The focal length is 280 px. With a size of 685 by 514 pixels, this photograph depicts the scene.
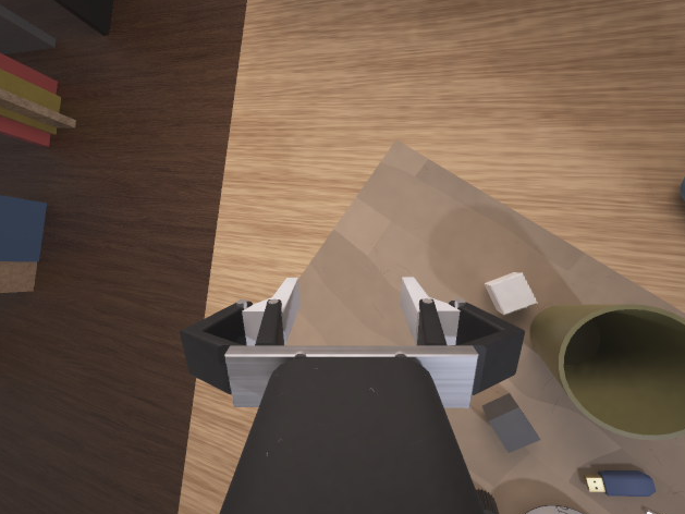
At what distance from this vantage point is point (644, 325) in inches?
7.75

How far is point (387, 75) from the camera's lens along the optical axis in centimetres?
32.2

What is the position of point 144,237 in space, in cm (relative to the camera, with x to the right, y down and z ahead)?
(-109.2, -10.4, 154.7)

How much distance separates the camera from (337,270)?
0.33 meters

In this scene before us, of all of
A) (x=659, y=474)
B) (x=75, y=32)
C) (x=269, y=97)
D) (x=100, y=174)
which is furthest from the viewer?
(x=75, y=32)

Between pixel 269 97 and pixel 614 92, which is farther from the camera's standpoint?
pixel 269 97

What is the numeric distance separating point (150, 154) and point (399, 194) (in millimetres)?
1752

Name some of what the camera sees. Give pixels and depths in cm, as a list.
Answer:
- cube [511,293]: 25.0 cm
- cup [621,365]: 22.3 cm
- USB stick [621,484]: 23.8 cm
- gear [488,504]: 25.9 cm

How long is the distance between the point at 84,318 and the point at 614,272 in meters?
2.29

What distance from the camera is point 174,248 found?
1.48m

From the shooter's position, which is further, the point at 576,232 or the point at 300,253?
the point at 300,253

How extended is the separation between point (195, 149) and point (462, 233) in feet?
5.15

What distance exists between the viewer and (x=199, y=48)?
1483 millimetres

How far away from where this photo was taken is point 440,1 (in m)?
0.31

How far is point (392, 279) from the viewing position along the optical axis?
31.1cm

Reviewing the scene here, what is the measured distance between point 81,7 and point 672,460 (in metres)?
2.67

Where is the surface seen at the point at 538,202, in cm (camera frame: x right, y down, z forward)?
(19.3, -5.4, 27.2)

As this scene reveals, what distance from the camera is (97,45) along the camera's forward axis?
1722mm
